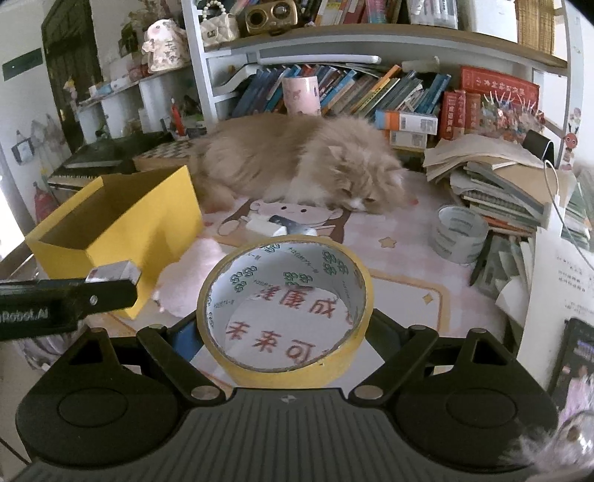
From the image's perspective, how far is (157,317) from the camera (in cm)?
31.5

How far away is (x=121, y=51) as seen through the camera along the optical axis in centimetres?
102.6

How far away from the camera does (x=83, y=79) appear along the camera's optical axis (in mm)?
1347

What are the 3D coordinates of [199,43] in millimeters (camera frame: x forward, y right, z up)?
(596, -243, 568)

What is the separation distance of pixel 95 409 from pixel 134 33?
1620 millimetres

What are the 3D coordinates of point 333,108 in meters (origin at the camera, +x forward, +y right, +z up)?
(0.648, 0.121, 0.355)

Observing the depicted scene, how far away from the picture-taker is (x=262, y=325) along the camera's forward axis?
29.4cm

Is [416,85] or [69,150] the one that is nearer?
[416,85]

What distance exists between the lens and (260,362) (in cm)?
25.8

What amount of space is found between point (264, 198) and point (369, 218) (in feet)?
0.65

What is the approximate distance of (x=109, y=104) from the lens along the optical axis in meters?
1.06

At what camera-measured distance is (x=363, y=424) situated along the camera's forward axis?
45 millimetres

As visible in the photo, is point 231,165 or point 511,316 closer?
point 511,316

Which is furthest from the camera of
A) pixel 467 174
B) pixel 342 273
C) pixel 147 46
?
pixel 147 46

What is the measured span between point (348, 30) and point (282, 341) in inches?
24.28

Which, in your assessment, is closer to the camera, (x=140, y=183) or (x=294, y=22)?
(x=140, y=183)

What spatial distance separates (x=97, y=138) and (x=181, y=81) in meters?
0.79

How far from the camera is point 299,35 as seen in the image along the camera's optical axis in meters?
0.52

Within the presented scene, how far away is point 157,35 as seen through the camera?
59.2 centimetres

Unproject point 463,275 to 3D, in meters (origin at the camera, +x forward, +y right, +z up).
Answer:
(0.306, 0.231, -0.039)

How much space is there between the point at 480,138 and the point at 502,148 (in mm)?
63

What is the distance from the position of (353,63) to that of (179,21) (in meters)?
0.60

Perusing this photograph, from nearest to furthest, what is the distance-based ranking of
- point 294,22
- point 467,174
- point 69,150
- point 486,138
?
point 467,174
point 486,138
point 294,22
point 69,150
